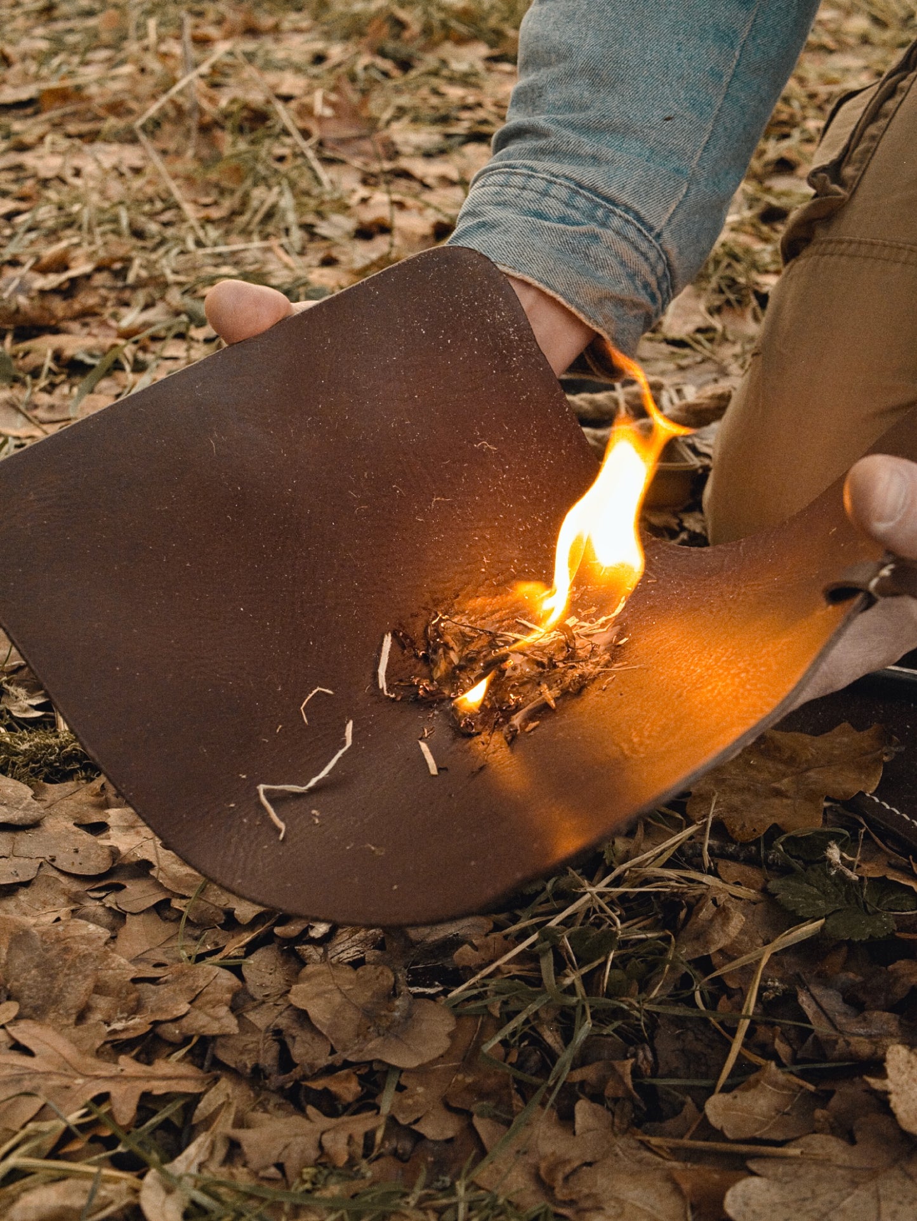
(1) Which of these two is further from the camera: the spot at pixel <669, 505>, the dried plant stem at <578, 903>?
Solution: the spot at pixel <669, 505>
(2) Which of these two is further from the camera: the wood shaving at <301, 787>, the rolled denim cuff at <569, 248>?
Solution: the rolled denim cuff
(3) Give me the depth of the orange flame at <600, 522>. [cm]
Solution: 65.7 cm
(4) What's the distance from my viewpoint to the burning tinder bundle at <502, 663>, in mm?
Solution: 615 mm
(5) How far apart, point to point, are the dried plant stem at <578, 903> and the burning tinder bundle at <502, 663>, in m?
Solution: 0.097 m
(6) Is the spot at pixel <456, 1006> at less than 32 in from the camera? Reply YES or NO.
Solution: YES
